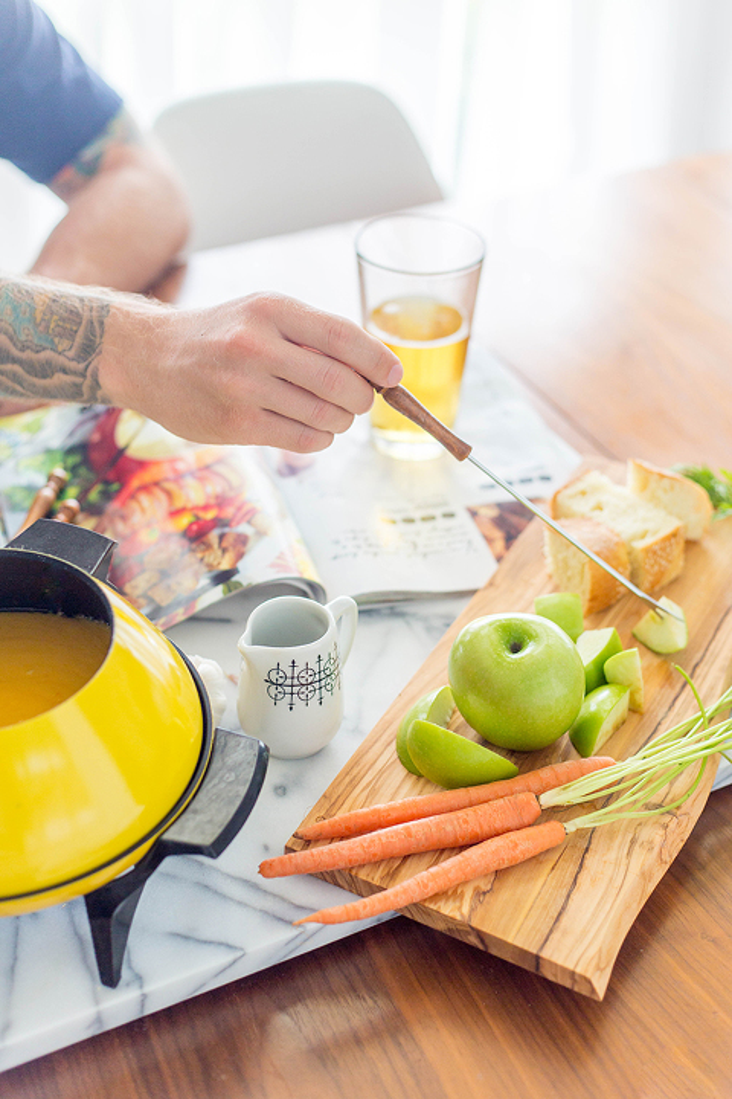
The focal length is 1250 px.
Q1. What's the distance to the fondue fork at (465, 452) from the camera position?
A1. 67.0 centimeters

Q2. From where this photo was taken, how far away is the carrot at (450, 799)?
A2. 63.0 centimeters

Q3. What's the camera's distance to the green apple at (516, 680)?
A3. 63.4 centimeters

